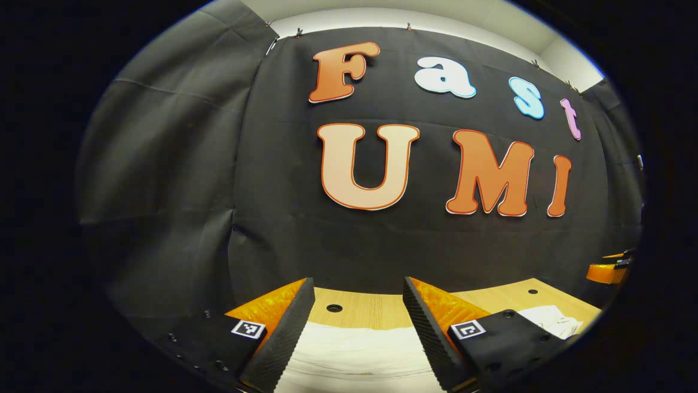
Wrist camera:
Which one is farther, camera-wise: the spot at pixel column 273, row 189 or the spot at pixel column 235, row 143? the spot at pixel column 273, row 189
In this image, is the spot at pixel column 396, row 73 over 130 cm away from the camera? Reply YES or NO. NO
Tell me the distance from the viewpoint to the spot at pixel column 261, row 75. 63 cm
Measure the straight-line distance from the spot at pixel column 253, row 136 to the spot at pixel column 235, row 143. 8 cm
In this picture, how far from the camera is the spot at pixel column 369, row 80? 65 cm
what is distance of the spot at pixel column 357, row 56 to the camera 64 cm
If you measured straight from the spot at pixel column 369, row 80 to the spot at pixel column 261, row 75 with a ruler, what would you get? 48 cm
